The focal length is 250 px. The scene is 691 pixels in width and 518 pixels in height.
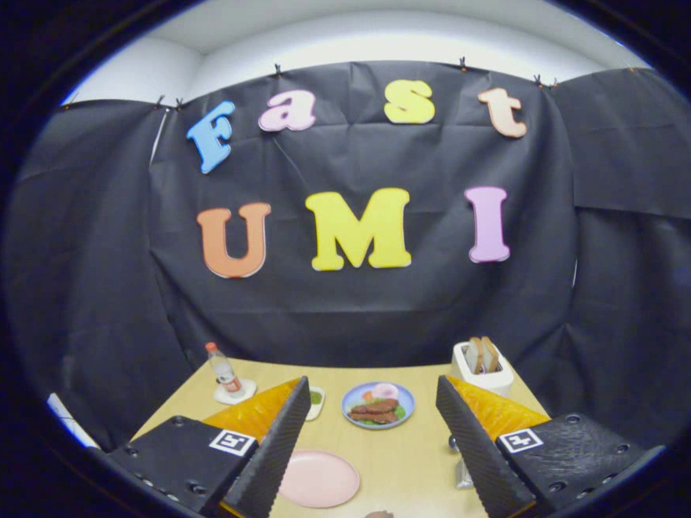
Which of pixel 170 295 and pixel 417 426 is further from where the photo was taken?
pixel 170 295

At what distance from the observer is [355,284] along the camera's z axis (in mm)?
869

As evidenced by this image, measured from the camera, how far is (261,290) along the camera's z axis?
2.949 ft

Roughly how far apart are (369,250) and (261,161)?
22.04 inches

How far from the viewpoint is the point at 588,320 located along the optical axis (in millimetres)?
605

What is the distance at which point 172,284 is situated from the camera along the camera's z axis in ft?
3.021

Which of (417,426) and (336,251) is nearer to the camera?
(417,426)

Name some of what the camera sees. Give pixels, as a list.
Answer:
- tabletop (413,464)
- plate (318,479)
- holder (461,473)

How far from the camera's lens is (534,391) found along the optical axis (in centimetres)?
77.7

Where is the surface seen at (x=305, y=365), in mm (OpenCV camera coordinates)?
(-172, 480, 922)

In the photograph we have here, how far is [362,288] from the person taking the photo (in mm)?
868

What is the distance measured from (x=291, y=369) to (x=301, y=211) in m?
0.626

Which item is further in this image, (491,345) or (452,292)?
(452,292)

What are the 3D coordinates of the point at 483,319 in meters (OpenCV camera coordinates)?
(0.524, 0.266, 0.845)

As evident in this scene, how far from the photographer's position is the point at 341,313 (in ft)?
2.896

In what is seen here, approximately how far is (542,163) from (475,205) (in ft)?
1.303

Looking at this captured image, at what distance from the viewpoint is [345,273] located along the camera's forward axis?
86.8 centimetres

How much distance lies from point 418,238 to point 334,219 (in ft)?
0.963
